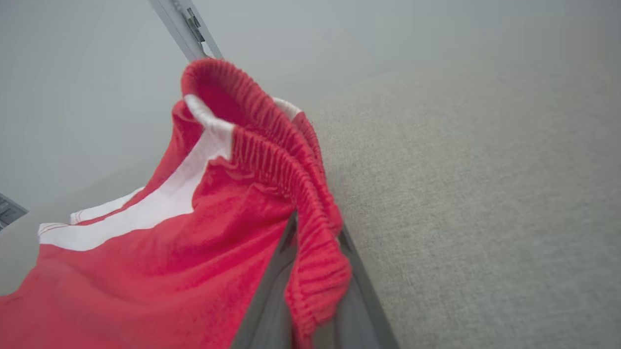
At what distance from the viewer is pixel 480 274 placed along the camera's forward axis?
9.5 centimetres

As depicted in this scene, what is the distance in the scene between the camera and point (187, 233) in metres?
0.15

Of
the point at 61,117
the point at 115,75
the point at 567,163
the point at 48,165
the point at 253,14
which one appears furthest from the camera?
the point at 48,165

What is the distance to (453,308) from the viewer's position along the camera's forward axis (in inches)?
3.52

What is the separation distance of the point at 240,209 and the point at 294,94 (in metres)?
0.51

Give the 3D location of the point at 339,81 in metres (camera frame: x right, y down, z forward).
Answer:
(0.065, -0.212, 0.578)

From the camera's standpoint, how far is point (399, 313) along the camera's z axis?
94mm

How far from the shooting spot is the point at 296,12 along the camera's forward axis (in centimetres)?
49.6

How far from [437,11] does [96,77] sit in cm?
75.5

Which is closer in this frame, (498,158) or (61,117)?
(498,158)

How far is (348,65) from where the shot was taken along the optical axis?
555 millimetres

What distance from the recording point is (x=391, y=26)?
0.50 meters

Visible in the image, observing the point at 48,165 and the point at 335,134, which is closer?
the point at 335,134

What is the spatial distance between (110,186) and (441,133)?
0.42m

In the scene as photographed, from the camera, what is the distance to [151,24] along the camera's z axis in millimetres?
509

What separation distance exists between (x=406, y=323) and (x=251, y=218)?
9.1 centimetres

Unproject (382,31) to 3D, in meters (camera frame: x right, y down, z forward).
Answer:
(0.144, -0.285, 0.509)

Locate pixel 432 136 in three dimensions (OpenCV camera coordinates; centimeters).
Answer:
(8.3, -2.6, 17.0)

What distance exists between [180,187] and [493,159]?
0.669 ft

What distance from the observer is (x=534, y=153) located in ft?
0.43

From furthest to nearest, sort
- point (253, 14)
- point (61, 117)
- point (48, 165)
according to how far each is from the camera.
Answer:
point (48, 165) > point (61, 117) > point (253, 14)

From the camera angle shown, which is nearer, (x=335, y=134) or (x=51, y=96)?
(x=335, y=134)

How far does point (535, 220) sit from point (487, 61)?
19.1cm
